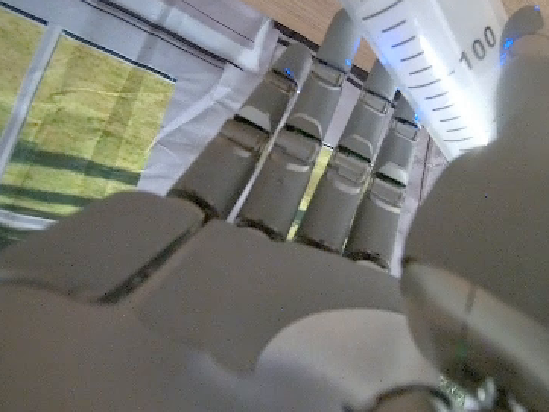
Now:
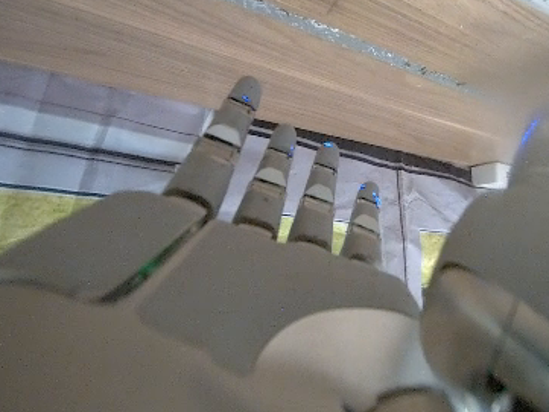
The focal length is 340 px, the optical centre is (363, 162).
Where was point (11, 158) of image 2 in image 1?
[82, 12]
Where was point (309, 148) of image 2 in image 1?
[353, 83]
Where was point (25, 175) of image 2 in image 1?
[91, 31]
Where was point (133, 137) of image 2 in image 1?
[192, 24]
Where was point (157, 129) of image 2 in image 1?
[215, 23]
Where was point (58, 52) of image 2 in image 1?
out of view
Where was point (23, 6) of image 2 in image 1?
out of view
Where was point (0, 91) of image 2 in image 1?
out of view
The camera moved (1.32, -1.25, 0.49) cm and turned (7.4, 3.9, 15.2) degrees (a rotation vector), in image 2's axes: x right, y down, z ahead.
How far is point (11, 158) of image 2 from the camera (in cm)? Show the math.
In image 1: (82, 12)
Lens distortion: small, but non-square pixels can throw off triangulation
Depth by eye: about 36.7 cm
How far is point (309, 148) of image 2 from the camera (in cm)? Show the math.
In image 1: (353, 83)
Lens distortion: small, but non-square pixels can throw off triangulation
Depth by eye: about 57.8 cm
